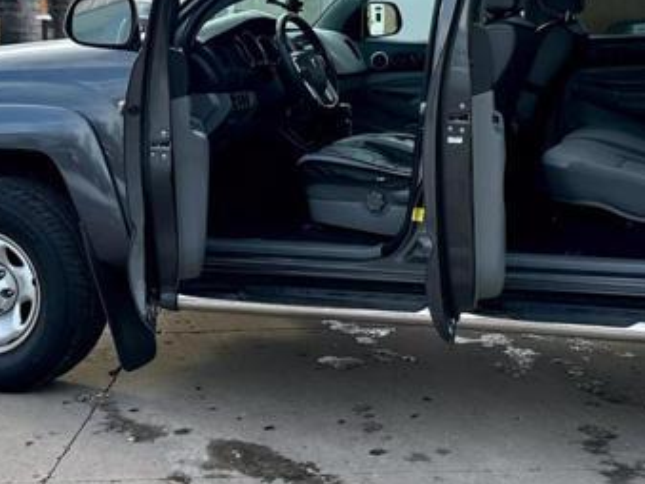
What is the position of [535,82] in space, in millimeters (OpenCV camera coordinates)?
(848, -632, 4275)

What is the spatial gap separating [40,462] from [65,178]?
1.01m

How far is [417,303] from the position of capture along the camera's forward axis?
375 cm

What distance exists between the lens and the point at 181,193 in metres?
3.84

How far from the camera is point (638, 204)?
12.8 ft

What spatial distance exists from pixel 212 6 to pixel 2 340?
5.00ft

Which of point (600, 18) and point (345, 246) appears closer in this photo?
point (345, 246)

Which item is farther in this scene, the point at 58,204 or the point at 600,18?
the point at 600,18

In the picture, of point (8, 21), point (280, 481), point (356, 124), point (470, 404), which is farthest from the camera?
point (8, 21)

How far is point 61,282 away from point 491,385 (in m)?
1.77

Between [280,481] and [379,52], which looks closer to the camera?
[280,481]

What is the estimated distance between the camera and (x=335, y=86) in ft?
16.4

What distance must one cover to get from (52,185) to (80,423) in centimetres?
91

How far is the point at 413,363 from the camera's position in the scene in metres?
4.78

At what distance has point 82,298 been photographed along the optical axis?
163 inches

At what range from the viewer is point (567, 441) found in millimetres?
3962

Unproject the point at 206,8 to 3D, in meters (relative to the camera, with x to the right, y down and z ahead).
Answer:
(-0.43, -0.86, 3.97)

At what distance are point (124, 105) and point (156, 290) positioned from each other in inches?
26.2

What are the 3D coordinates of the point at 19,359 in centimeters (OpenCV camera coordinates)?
(-116, 45, 424)

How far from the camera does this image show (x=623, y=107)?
4888mm

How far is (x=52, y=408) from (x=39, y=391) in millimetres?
161

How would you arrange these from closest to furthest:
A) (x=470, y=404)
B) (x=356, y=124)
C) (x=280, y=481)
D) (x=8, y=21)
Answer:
(x=280, y=481), (x=470, y=404), (x=356, y=124), (x=8, y=21)

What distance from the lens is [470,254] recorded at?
3.51 m
